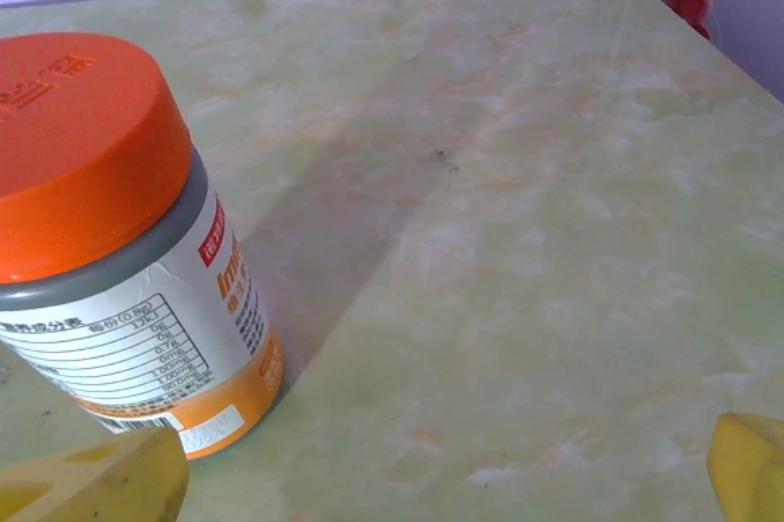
From the current fingertip position, the orange-capped bottle at pixel <108, 227> is reached by moving 6 cm to the left, 4 cm up and 1 cm forward.
